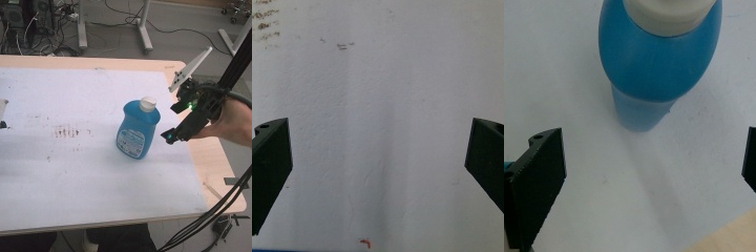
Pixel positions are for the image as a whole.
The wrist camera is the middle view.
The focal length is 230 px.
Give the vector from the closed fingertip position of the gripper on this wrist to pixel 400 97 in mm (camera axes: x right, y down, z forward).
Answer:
(21, -35, 102)

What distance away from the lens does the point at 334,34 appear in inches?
8.43

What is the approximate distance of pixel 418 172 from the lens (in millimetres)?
218

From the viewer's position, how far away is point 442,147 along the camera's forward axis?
21.7 centimetres

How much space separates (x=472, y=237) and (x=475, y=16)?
20.4 centimetres

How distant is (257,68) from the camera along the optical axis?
0.703 feet

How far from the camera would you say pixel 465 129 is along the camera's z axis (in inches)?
8.55

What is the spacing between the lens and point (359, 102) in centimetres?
21.6

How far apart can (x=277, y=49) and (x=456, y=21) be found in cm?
17.0

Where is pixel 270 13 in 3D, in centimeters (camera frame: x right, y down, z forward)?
(-10.5, -11.0, 21.3)

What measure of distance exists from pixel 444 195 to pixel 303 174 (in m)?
0.136

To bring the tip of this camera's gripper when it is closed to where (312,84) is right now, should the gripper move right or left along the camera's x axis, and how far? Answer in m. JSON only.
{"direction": "left", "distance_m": 0.063}

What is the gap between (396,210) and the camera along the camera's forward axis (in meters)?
0.218

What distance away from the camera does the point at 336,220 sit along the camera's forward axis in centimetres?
21.8

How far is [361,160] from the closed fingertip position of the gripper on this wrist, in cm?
10.7

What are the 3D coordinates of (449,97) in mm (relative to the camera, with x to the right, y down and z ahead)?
(65, -26, 216)

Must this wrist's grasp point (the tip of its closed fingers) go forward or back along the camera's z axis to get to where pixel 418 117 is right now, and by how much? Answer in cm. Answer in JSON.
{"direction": "forward", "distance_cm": 10.3}

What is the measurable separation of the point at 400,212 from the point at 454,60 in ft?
0.494

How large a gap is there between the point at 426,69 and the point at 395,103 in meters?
0.042

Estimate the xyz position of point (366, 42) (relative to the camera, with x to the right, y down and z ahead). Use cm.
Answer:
(-1.1, -7.9, 21.5)

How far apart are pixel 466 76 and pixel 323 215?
189 mm

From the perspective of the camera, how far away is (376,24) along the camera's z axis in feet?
0.702
